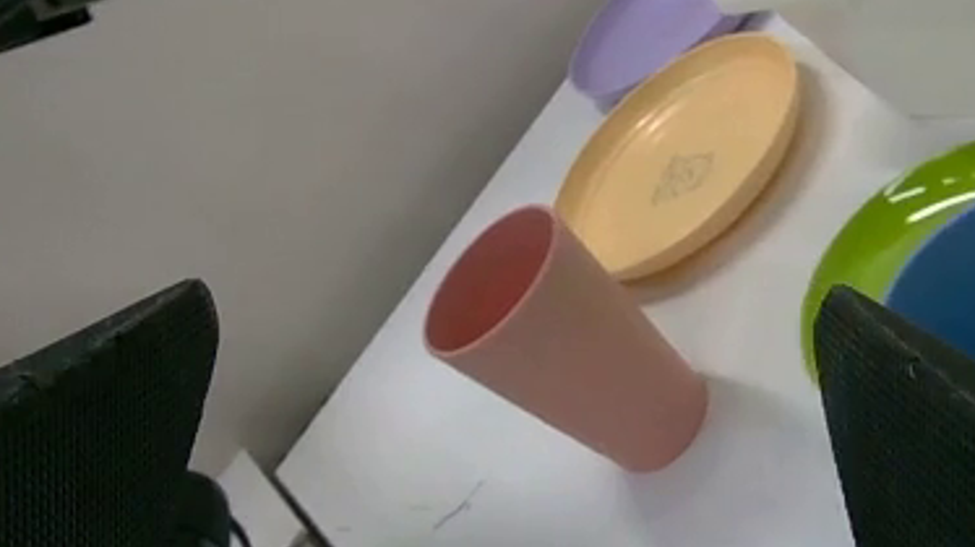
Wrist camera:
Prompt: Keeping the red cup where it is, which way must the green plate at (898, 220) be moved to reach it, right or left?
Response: left

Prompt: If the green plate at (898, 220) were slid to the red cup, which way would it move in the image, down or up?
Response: down

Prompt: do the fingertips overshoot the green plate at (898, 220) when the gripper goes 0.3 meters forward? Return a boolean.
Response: true

